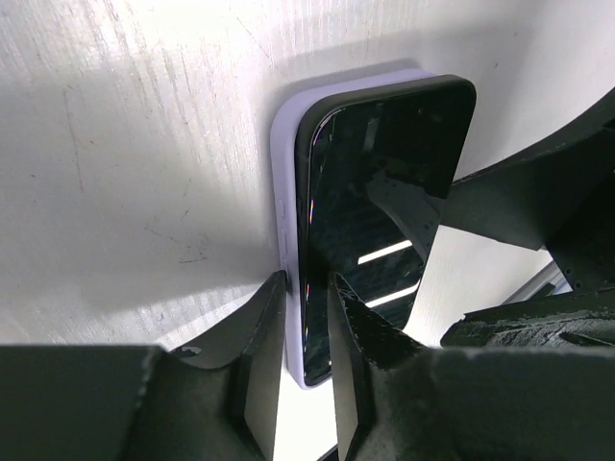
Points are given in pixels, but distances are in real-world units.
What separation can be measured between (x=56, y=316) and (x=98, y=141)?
50 millimetres

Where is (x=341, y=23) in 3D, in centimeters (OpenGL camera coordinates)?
(1.0, 6.3, -11.2)

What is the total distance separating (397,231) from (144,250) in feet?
0.307

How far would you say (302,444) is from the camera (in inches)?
9.80

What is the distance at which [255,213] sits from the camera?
0.416 ft

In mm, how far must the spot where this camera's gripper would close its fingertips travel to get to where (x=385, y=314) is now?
59

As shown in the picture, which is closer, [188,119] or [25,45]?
[25,45]

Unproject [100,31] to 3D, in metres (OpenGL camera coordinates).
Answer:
(-0.043, 0.042, -0.077)

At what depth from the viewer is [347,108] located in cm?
10.4

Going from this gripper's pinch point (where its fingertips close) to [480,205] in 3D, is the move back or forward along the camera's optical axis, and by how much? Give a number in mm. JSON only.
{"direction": "forward", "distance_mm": 33}

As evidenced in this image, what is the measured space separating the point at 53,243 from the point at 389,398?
87 millimetres

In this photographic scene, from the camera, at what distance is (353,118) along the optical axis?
0.107 metres

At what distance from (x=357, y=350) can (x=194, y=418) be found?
0.036 meters

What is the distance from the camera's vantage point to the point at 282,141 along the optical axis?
0.108m

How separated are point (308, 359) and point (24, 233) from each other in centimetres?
12.1

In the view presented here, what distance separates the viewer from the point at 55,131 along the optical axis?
80 mm

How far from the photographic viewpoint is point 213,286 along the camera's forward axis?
0.131 meters

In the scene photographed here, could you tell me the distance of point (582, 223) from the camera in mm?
177

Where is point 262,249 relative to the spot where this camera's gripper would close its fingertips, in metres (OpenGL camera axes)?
(-0.015, 0.013, 0.012)

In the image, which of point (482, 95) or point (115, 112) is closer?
point (115, 112)

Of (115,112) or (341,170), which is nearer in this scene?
(115,112)

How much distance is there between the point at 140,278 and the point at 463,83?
0.390 feet

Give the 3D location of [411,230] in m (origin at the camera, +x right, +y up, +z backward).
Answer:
(0.043, 0.003, -0.157)

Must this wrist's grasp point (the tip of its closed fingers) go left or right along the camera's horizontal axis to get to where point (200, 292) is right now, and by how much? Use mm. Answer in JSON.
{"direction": "left", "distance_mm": 36}

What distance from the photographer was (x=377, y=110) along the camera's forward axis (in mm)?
110

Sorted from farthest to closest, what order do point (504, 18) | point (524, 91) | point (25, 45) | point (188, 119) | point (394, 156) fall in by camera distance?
point (524, 91), point (504, 18), point (394, 156), point (188, 119), point (25, 45)

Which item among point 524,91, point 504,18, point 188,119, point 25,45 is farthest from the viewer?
point 524,91
